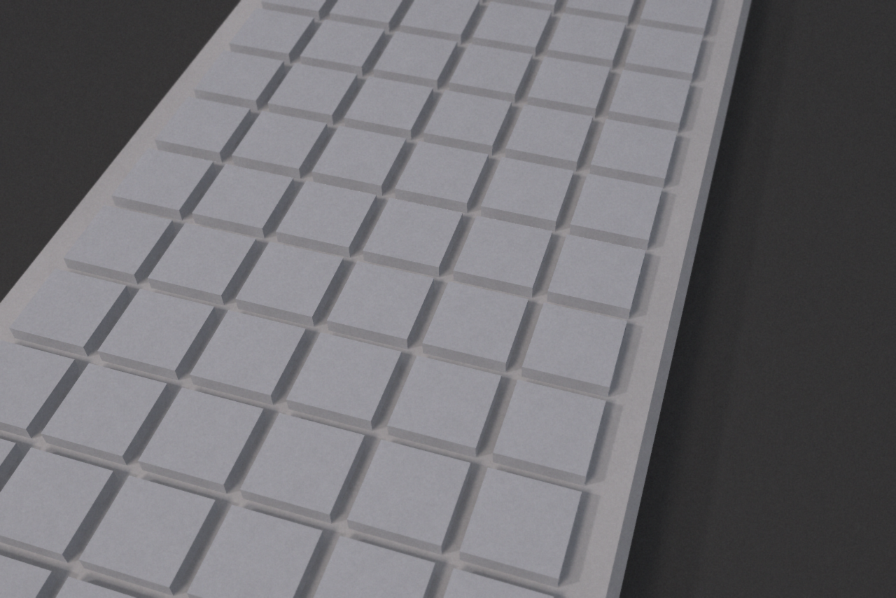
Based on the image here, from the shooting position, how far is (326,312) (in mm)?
198

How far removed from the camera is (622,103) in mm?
233

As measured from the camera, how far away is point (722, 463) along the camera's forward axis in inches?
7.47

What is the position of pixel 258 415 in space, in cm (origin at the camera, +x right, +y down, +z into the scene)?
(-3.3, 2.0, 17.9)

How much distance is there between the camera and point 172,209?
0.214m

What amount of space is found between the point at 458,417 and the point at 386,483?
1.8 cm

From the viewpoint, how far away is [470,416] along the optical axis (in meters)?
0.177

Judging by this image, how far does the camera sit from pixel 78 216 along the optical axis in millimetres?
217

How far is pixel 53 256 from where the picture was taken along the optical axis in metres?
0.209

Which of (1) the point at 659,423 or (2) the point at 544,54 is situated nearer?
(1) the point at 659,423

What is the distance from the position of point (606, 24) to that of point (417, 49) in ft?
0.156

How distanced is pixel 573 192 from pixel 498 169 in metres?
0.017

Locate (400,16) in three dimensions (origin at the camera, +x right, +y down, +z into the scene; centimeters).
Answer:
(-1.2, -7.3, 26.3)

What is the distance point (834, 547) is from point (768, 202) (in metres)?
0.087

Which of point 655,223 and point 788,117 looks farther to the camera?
point 788,117

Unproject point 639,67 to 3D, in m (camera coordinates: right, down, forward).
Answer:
(0.046, -0.055, 0.243)

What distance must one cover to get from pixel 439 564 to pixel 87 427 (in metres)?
0.066

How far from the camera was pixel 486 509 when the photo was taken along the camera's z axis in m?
0.165

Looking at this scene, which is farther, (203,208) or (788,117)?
(788,117)

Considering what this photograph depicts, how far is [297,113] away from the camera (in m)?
0.236

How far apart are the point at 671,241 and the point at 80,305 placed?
11.8 centimetres
